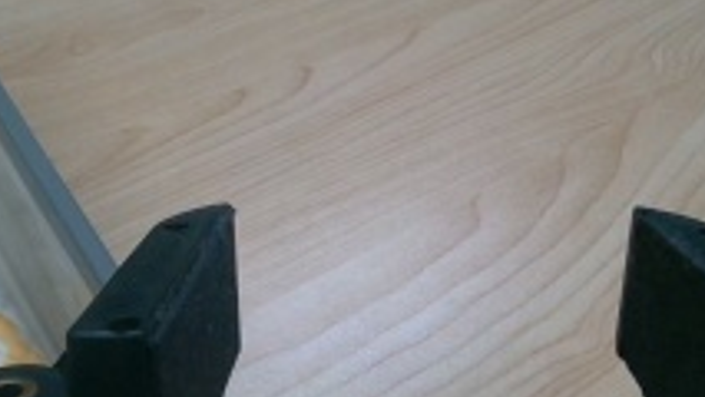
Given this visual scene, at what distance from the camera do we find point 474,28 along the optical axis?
361 millimetres

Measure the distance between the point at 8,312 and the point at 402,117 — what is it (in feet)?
0.58

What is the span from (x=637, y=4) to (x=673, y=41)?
33 millimetres

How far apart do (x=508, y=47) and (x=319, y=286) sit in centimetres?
17.3

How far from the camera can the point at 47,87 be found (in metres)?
0.29

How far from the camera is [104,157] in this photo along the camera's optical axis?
273 mm

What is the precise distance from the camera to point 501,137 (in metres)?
0.31

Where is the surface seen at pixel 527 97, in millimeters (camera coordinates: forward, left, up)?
(333, -81, 47)

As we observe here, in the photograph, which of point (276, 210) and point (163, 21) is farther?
point (163, 21)

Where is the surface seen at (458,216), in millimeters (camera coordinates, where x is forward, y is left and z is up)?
(280, -41, -7)

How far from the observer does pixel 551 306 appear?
0.26 m

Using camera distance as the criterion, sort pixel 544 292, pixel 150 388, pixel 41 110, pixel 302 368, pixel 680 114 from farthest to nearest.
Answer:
pixel 680 114
pixel 41 110
pixel 544 292
pixel 302 368
pixel 150 388

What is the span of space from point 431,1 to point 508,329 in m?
0.19

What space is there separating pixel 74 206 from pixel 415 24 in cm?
24.3

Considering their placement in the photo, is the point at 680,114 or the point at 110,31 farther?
the point at 680,114

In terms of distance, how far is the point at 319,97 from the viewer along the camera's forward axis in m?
0.31

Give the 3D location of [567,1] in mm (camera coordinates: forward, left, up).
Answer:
(390, -117, 107)

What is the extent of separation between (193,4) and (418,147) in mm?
129

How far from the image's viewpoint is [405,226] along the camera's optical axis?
0.27m

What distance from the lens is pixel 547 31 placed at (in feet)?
1.21

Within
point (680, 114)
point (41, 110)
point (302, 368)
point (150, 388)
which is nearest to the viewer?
point (150, 388)

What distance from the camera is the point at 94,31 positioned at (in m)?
0.32
